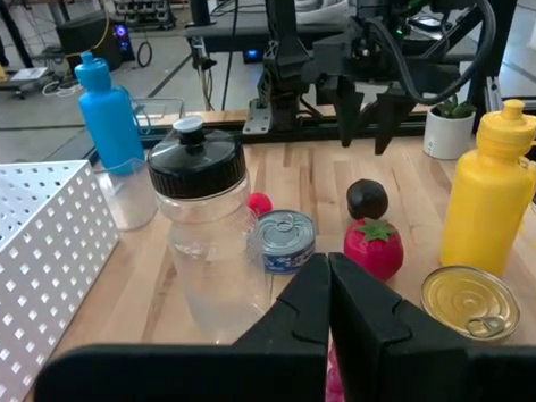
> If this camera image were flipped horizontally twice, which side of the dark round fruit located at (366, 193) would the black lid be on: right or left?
Left.
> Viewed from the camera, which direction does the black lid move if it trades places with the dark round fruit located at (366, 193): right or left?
Right.
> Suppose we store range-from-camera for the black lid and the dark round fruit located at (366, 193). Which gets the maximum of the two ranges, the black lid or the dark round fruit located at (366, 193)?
The dark round fruit.
